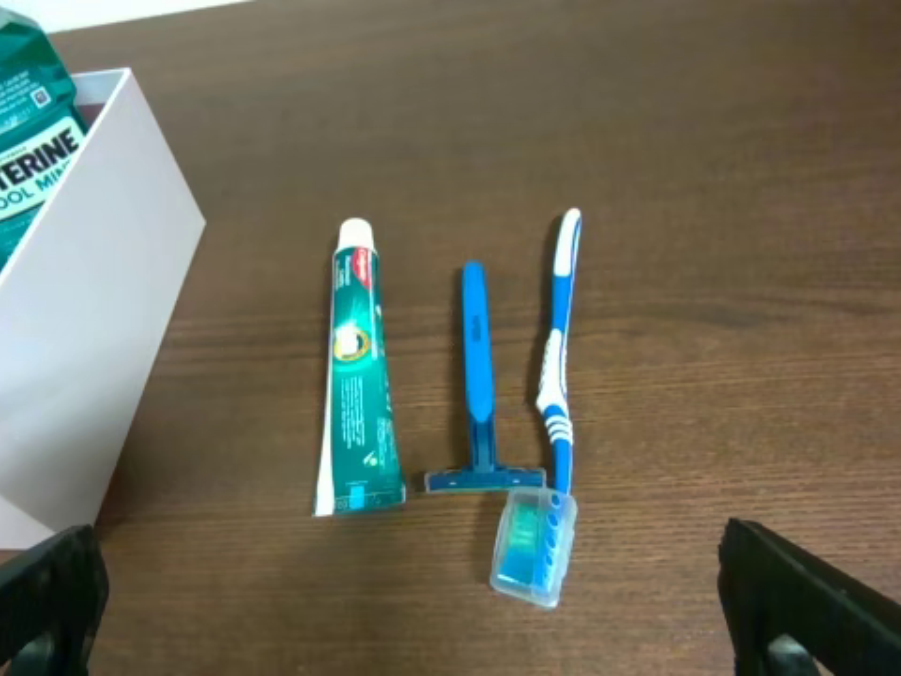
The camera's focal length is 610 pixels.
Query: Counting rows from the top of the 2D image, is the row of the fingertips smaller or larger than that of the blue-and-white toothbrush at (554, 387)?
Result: The row number is larger for the fingertips.
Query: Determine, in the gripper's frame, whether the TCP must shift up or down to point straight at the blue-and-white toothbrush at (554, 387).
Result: In the gripper frame, the vertical direction toward the blue-and-white toothbrush at (554, 387) is down.
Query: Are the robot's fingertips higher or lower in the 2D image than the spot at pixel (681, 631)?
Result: In the 2D image, the robot's fingertips appear higher than the spot at pixel (681, 631).
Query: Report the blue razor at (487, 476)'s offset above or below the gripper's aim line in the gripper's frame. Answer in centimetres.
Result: The up/down offset of the blue razor at (487, 476) from the tool axis, in the gripper frame, is 6.9 centimetres down.
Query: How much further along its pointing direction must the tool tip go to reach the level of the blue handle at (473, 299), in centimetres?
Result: 18.1 centimetres along the approach axis.
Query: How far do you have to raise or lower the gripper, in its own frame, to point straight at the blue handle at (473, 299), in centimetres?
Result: The up/down offset of the blue handle at (473, 299) from the tool axis, in the gripper's frame, is 2.6 centimetres down.
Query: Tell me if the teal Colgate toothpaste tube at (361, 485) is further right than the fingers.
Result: no
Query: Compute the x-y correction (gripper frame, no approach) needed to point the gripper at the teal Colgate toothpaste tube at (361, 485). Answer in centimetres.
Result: It's 1.3 centimetres to the left and 7.1 centimetres down.
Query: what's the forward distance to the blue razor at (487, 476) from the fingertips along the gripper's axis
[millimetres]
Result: 111 millimetres forward.
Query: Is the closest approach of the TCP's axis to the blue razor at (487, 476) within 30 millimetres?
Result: no
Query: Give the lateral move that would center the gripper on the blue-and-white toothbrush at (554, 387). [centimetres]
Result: Looks like 6.1 centimetres to the right.
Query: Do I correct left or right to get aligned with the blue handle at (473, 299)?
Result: Confirmed: right.
